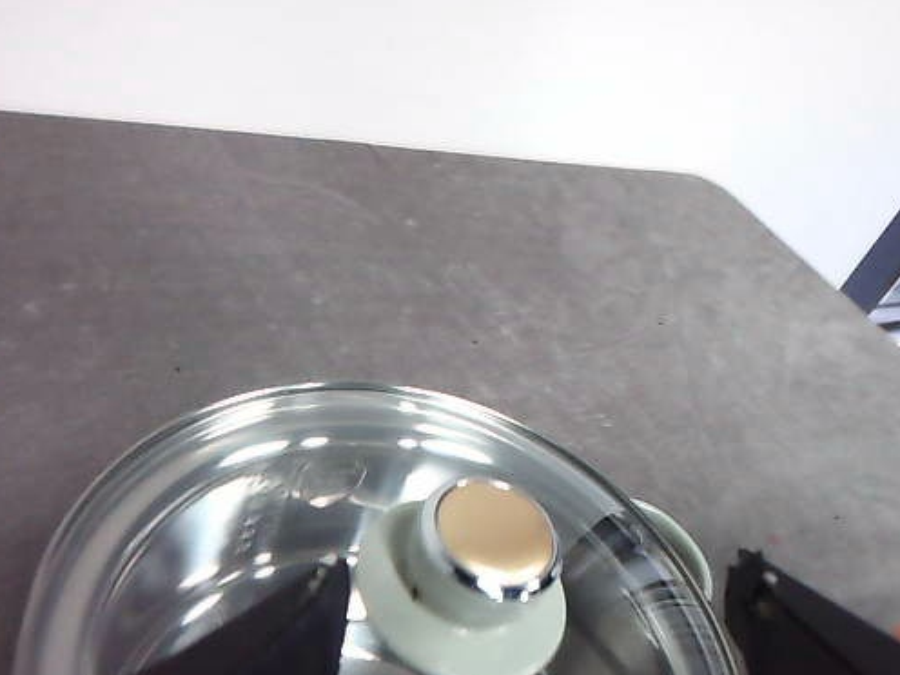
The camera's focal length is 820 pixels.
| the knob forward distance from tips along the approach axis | 10 centimetres. |
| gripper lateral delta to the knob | Left by 2 centimetres. |
